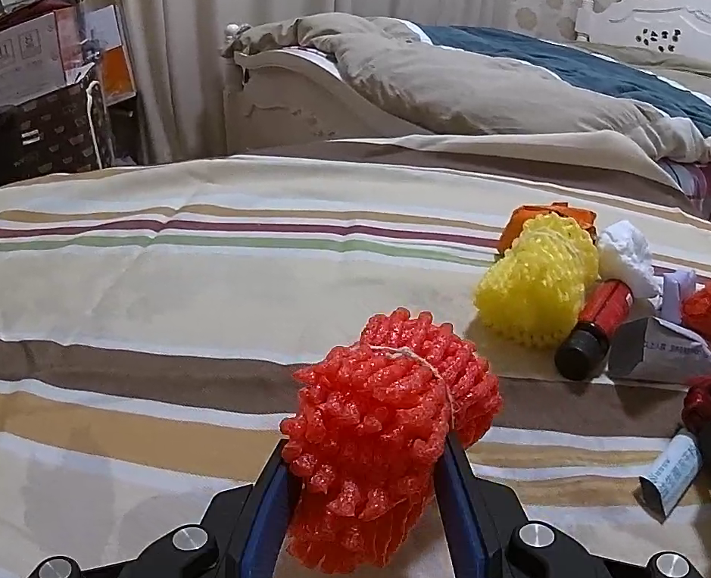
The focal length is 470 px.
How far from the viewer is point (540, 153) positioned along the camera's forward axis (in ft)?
1.295

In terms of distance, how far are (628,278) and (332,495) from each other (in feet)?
0.673

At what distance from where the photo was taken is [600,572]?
2.47 inches

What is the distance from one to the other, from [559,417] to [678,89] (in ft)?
5.864

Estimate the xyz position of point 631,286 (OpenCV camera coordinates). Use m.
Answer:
(0.151, -0.004, 0.224)

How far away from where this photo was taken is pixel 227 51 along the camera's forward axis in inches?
54.11

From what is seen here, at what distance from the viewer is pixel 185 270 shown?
0.256 meters

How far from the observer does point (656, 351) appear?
0.582ft

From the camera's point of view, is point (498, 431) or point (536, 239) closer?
point (498, 431)

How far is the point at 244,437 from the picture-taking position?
16.7cm

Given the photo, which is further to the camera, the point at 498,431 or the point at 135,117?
the point at 135,117

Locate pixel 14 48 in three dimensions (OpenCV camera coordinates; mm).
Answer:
(-696, -516, 668)

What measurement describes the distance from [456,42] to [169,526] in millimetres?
1201

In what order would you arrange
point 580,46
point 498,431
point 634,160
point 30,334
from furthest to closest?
point 580,46 → point 634,160 → point 30,334 → point 498,431

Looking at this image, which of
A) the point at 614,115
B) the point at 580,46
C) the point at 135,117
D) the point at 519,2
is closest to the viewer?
the point at 614,115

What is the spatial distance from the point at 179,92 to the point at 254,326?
1.795 m

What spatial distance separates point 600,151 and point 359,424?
0.403 meters

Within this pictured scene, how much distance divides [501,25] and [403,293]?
2626 mm

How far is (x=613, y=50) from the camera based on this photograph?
1.786m

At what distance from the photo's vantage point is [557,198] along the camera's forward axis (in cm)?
35.7

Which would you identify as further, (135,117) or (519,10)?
(519,10)

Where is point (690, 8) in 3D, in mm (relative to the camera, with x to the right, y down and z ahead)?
(1614, -1439, 1526)

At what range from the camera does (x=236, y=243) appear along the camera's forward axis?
0.280m
